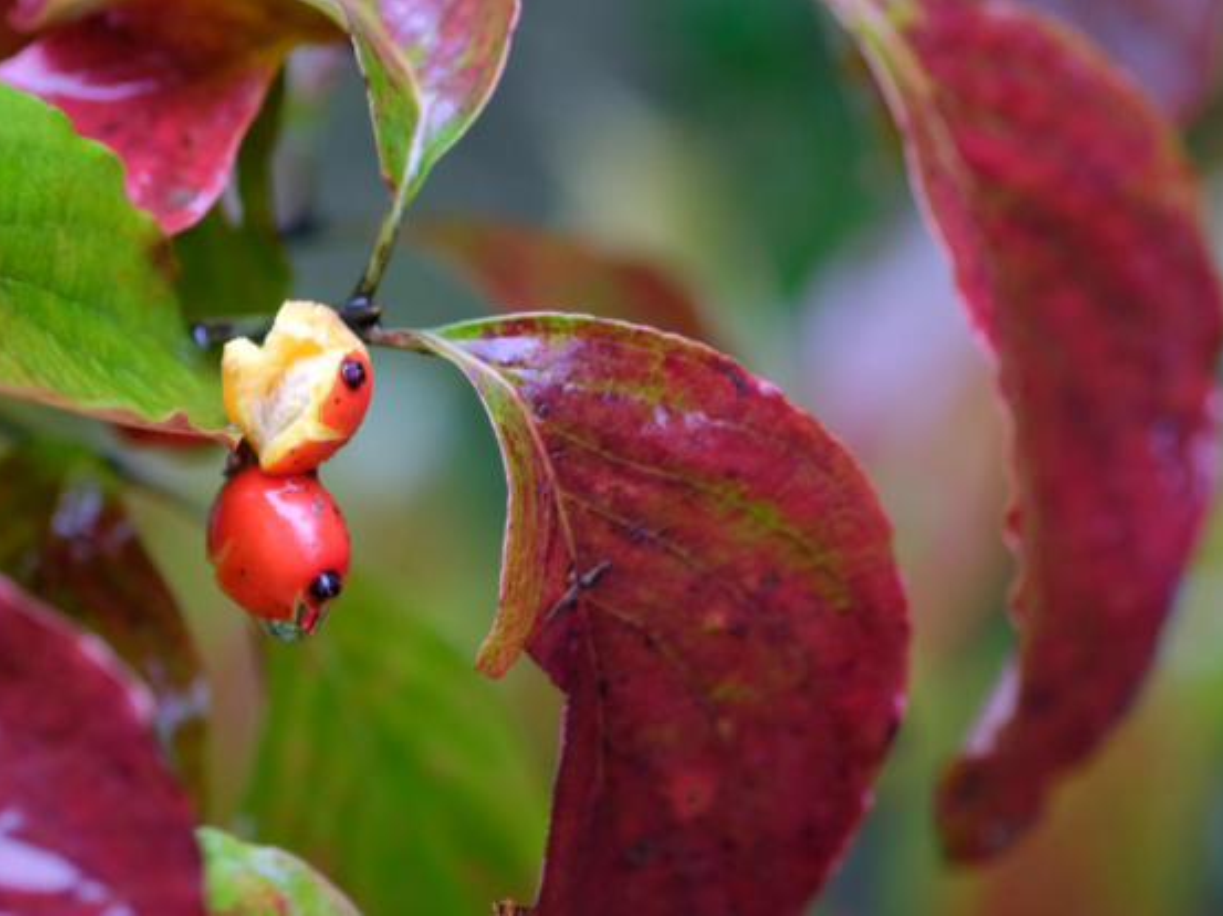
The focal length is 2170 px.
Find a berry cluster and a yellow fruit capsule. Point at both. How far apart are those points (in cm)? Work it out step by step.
Berry cluster: at (290, 448), depth: about 14.3 cm
Yellow fruit capsule: at (297, 388), depth: about 14.3 cm
Difference across the image: about 0.4 cm
Depth difference = 14.3 - 14.3 = 0.0 cm
Straight-line distance = sqrt(difference across the image^2 + depth difference^2) = sqrt(0.4^2 + 0.0^2) = 0.4 cm
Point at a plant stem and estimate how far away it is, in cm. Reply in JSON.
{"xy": [379, 257], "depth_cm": 15.5}
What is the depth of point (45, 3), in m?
0.16
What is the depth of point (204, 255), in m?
0.19
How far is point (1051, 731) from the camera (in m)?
0.19
